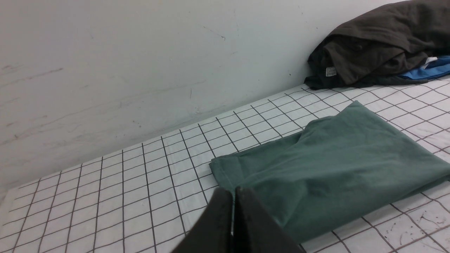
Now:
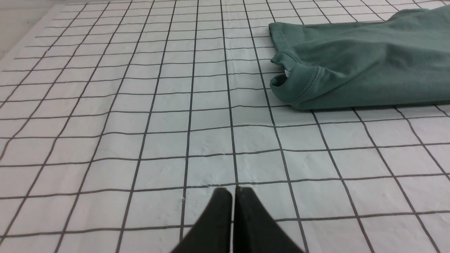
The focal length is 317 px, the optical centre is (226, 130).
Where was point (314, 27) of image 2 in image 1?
[247, 154]
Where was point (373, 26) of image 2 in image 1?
[292, 148]
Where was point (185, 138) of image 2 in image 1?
out of view
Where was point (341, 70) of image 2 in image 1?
[277, 214]
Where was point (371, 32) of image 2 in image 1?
[292, 158]
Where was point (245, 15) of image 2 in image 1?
[187, 153]
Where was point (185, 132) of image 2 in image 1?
out of view
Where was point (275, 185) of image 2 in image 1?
out of view
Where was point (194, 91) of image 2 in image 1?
out of view
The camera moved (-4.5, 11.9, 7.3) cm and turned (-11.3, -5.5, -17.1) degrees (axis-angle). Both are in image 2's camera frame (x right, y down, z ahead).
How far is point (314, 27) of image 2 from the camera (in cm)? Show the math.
Same point in image 1: (247, 154)
Lens distortion: small
Corrected for the turn = (247, 154) rotated by (11.3, 5.5, 17.1) degrees = (279, 102)
Shift in y = 102 − 27 = 75 px
Pixels from centre = 102 − 130 = -28 px
Depth = (focal length × move down − pixels from centre × move ahead) / shift = (317 × 11.9 − (-28) × 7.3) / 75 = (3772.3 − (-204.4)) / 75 = 3976.7 / 75 = 53.0 cm
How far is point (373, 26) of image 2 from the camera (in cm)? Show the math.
Same point in image 1: (292, 148)
Lens distortion: small
Corrected for the turn = (292, 148) rotated by (11.3, 5.5, 17.1) degrees = (325, 110)
Shift in y = 110 − 26 = 84 px
Pixels from centre = 110 − 130 = -20 px
Depth = (focal length × move down − pixels from centre × move ahead) / shift = (317 × 11.9 − (-20) × 7.3) / 84 = (3772.3 − (-146)) / 84 = 3918.3 / 84 = 46.6 cm
